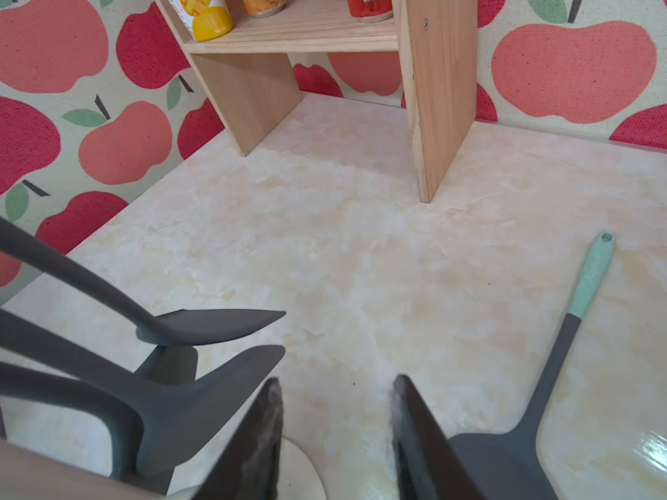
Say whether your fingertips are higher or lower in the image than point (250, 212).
Lower
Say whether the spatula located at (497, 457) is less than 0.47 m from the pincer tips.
Yep
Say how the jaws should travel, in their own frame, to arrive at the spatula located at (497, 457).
0.127 m right; 0.193 m down; 0.090 m forward
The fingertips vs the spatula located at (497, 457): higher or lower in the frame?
Higher
